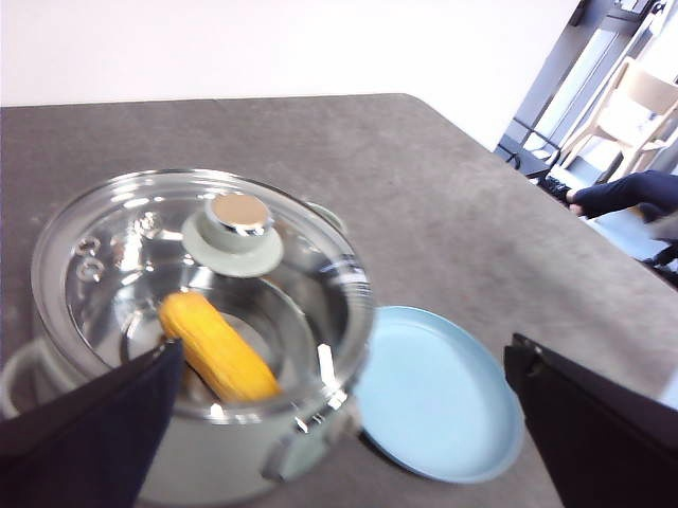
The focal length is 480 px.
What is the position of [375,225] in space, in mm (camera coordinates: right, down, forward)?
(43, -43, 716)

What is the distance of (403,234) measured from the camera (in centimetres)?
72.3

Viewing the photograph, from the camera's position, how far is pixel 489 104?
4.869ft

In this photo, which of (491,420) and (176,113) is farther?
(176,113)

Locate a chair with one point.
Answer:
[636, 106]

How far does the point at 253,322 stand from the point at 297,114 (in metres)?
0.54

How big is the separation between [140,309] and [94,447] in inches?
13.77

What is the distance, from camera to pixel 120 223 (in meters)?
0.38

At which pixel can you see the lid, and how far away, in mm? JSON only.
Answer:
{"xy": [160, 266], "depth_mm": 416}

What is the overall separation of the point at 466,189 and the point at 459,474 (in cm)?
56.8

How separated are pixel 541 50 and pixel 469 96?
0.30m

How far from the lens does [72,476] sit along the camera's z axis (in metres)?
0.09

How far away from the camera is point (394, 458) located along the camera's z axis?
43.4cm

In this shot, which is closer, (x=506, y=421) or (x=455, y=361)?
(x=506, y=421)

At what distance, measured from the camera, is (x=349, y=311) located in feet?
1.29

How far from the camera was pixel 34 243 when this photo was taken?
1.628ft

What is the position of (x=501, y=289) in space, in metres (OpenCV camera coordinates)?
(0.225, 0.051, 0.700)

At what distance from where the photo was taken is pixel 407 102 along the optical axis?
1128 millimetres

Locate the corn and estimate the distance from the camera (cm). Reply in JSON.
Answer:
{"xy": [217, 345], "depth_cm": 32.7}

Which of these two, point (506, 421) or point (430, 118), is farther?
point (430, 118)
